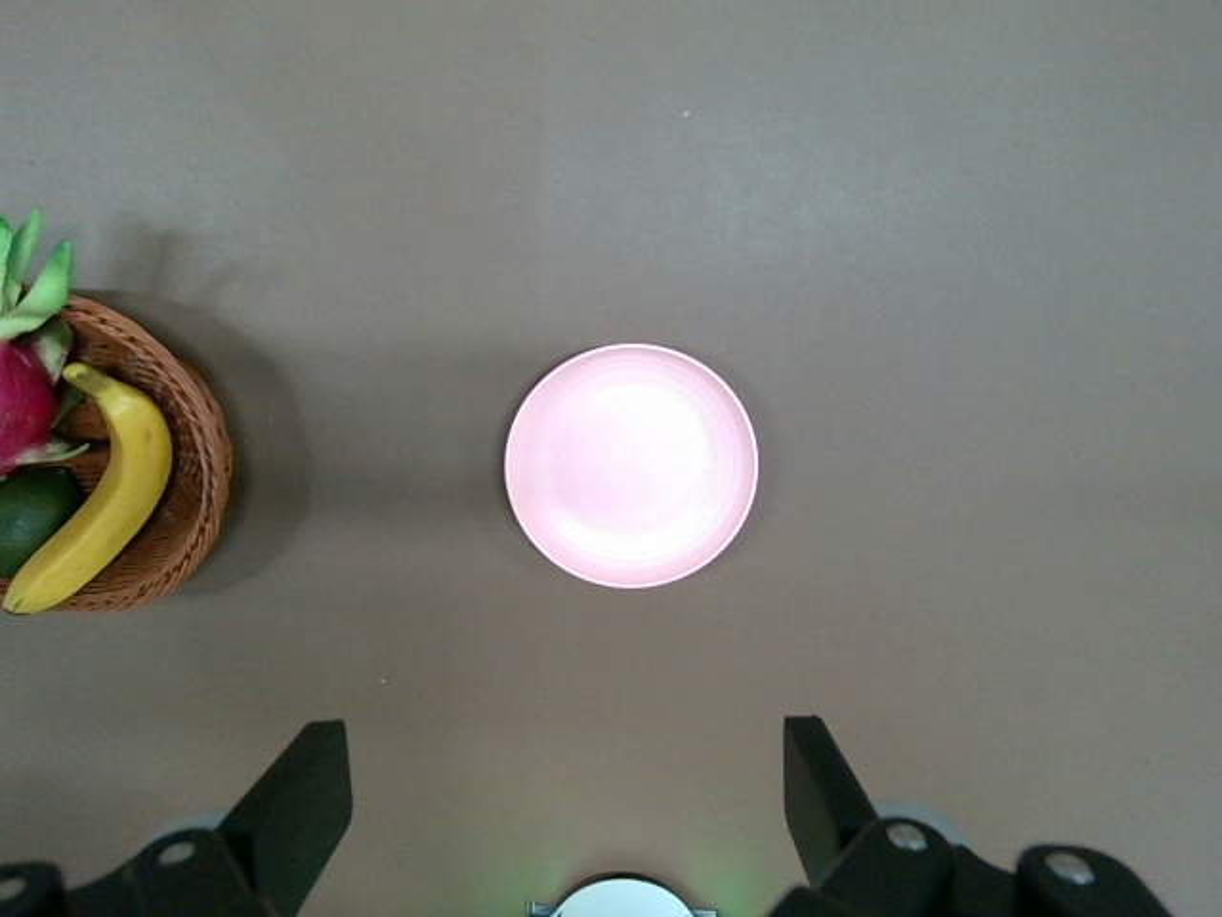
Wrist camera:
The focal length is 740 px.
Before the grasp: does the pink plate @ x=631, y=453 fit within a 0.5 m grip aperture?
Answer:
Yes.
